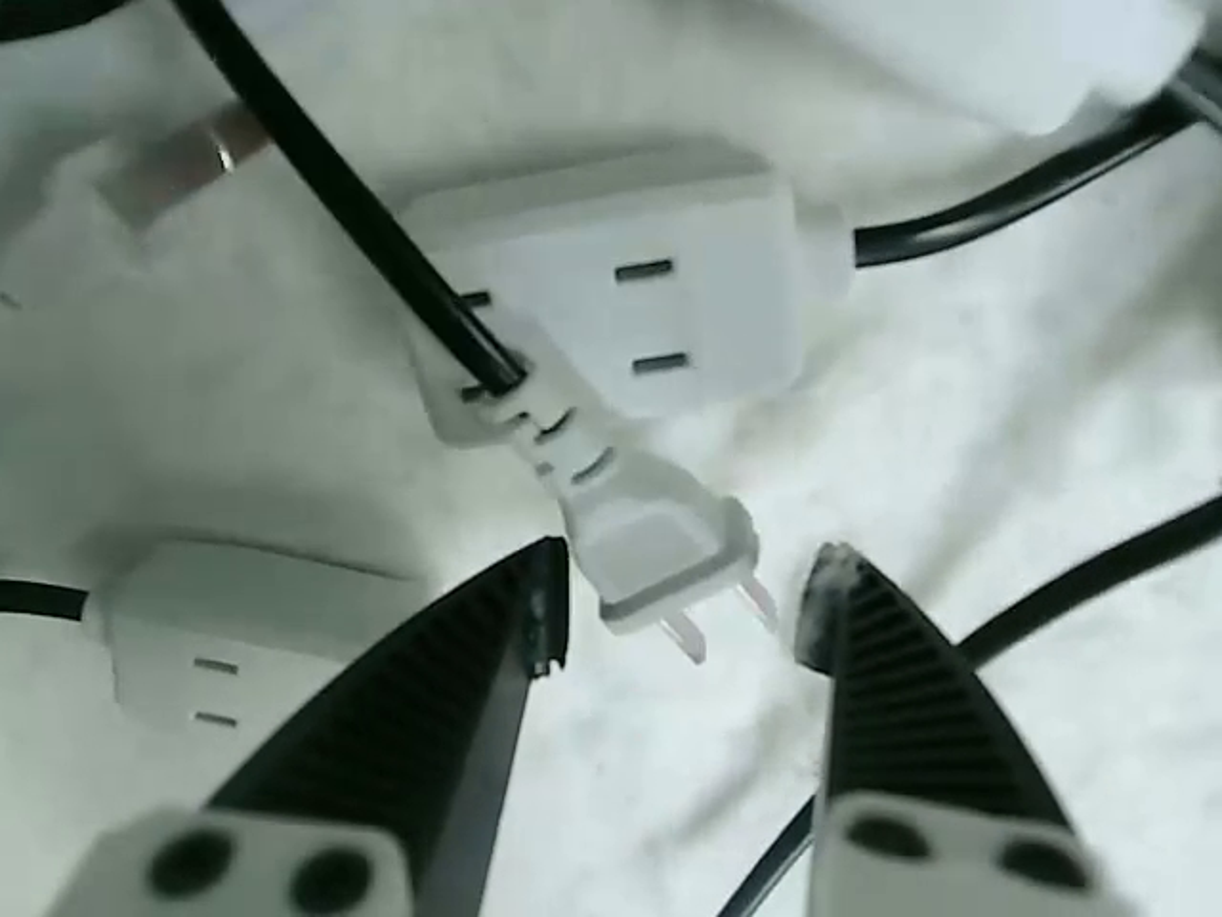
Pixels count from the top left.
Q1. Suppose the picture is drawn on a screen starting at its bottom row. Which shows up first, the white two-prong plug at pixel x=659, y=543 or the white outlet block at pixel x=642, y=276?
A1. the white two-prong plug

Q2. Which has less clearance from the photo's top edge, the white two-prong plug or the white outlet block at pixel x=642, y=276?
A2. the white outlet block

